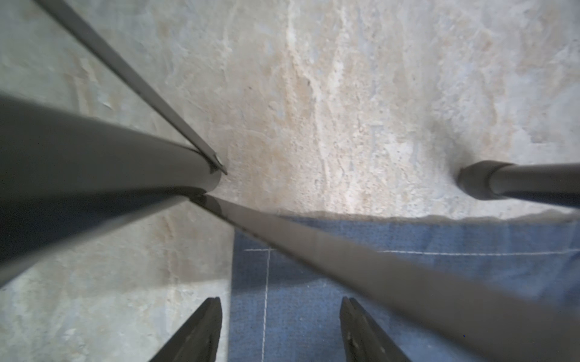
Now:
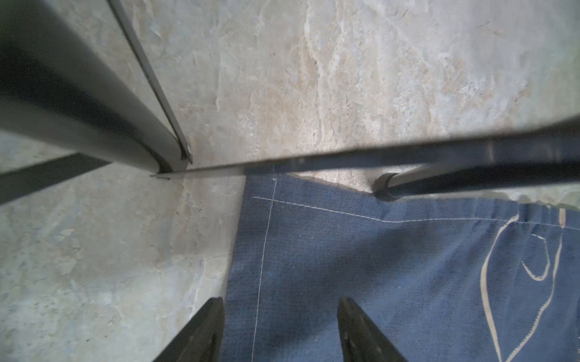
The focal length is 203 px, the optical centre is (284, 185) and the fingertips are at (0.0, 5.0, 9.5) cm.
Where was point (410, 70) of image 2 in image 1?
[461, 51]
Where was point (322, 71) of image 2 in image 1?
[320, 93]
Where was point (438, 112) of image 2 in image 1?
[510, 105]
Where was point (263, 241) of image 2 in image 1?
[263, 297]
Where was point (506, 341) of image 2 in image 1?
out of view
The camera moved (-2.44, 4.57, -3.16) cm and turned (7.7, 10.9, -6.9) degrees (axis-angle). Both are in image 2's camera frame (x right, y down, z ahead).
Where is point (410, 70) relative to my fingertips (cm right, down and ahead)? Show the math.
Match in image 1: (461, 51)
Lens distortion: small
With the camera's turn undone = (461, 51) rotated by (-7.7, -10.9, 6.9) degrees = (404, 117)
Parallax in y = 117 - 70 = 47 px
Pixels from centre = 117 - 185 = -68 px
Depth = (focal length * move down - pixels from centre * move ahead) / parallax = (203 * 4.57 - (-68) * (-3.16)) / 47 = (927.71 - 214.88) / 47 = 712.83 / 47 = 15.2 cm
Right of the camera ≈ 9.5 cm
Down from the camera ≈ -8.1 cm
From the fingertips = (right, down, depth) - fingertips = (9.5, -8.1, 15.2) - (0.0, 5.0, 9.5) = (9.5, -13.1, 5.7) cm
Between the fingers? no
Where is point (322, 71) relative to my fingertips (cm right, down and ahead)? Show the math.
Match in image 1: (320, 93)
Lens distortion: small
With the camera's turn undone = (320, 93) rotated by (-7.7, -10.9, 6.9) degrees = (289, 128)
Parallax in y = 128 - 71 = 57 px
Pixels from centre = 128 - 185 = -57 px
Depth = (focal length * move down - pixels from centre * move ahead) / parallax = (203 * 4.57 - (-57) * (-3.16)) / 57 = (927.71 - 180.12) / 57 = 747.59 / 57 = 13.1 cm
Right of the camera ≈ 2.5 cm
Down from the camera ≈ -6.9 cm
From the fingertips = (right, down, depth) - fingertips = (2.5, -6.9, 13.1) - (0.0, 5.0, 9.5) = (2.5, -11.9, 3.6) cm
Between the fingers? no
